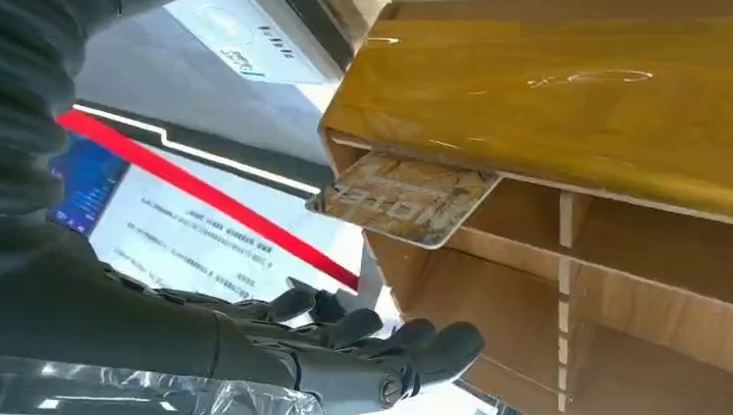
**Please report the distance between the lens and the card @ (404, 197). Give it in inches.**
5.5 inches.

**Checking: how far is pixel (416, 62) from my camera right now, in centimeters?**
17.4 centimeters.

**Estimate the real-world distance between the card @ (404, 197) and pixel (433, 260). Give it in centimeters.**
13.7 centimeters.

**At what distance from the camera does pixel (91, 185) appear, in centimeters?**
476.6 centimeters.

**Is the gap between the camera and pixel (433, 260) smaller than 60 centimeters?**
Yes.

